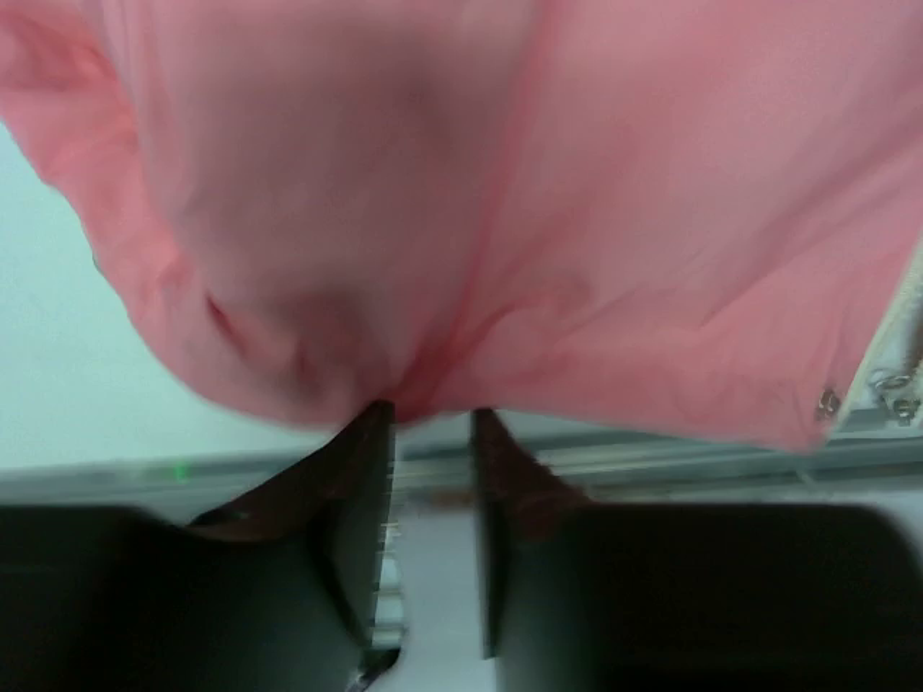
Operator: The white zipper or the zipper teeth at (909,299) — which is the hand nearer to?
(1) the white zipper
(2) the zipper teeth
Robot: 2
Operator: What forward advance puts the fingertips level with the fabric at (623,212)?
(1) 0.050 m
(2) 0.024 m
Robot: 1
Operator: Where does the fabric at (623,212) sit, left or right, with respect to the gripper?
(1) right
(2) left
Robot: 1
